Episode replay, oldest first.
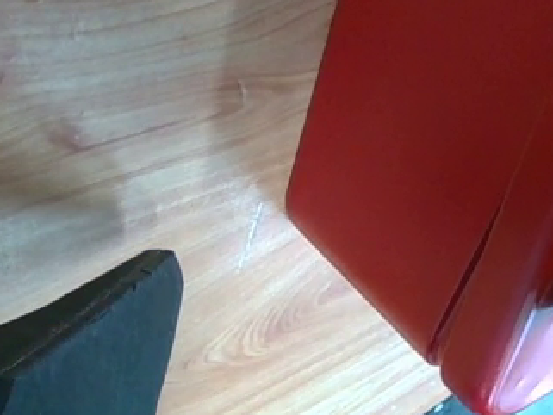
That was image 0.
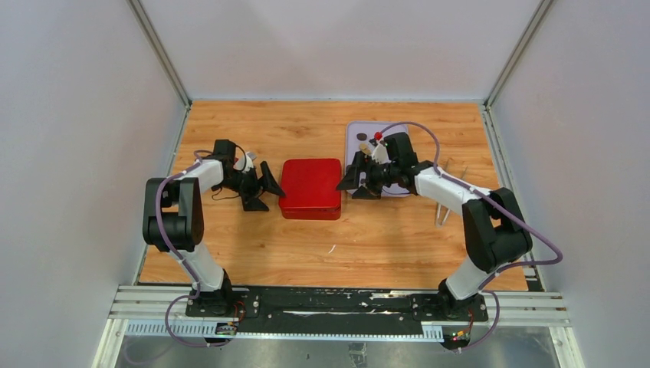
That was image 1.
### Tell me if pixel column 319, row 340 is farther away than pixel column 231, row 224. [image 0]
yes

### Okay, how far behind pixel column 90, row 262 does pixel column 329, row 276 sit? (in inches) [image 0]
2.9 inches

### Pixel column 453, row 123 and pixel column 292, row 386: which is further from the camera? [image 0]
pixel column 292, row 386

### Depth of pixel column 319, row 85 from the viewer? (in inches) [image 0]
6.5 inches

